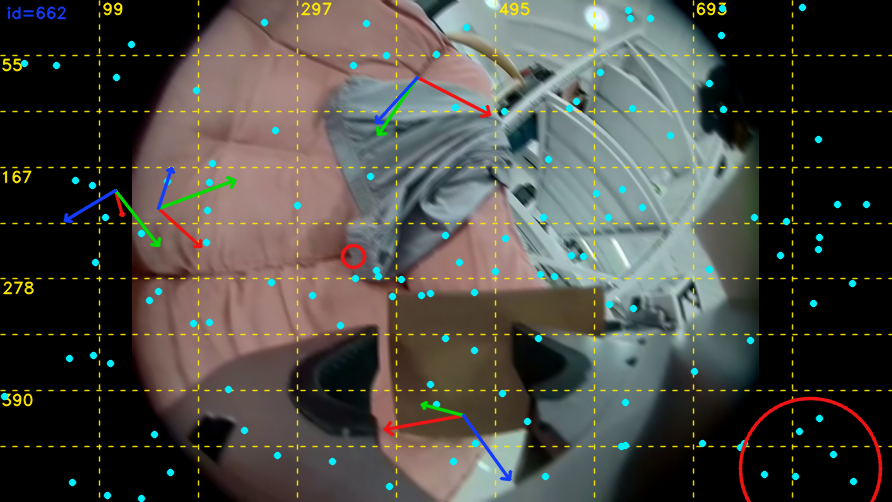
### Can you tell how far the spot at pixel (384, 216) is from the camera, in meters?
0.164 metres

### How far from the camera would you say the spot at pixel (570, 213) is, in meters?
0.902 metres

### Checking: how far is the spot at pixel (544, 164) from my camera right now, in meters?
0.714 metres

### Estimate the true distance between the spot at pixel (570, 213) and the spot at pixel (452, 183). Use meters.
1.172 metres

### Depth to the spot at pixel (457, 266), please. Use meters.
0.189 metres

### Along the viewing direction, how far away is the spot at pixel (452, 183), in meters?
0.196 metres

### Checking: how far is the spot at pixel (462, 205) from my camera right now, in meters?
0.189 metres

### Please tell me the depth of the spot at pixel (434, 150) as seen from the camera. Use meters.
0.182 metres

